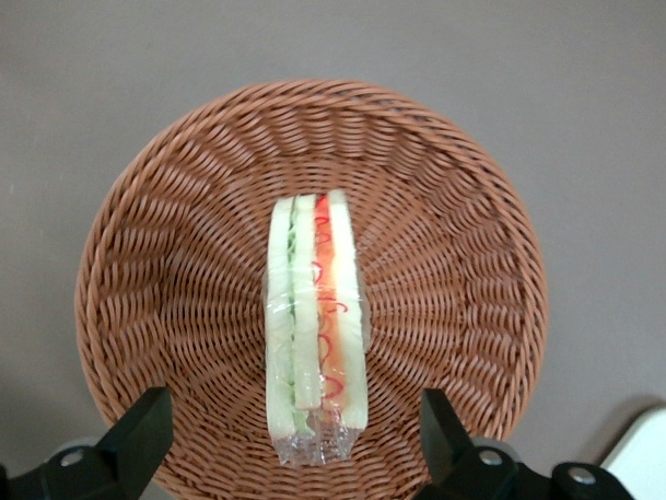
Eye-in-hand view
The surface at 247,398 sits 31 cm from the camera.
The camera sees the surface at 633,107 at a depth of 32 cm.
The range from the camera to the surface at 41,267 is 31 cm.
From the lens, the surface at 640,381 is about 33 cm away.
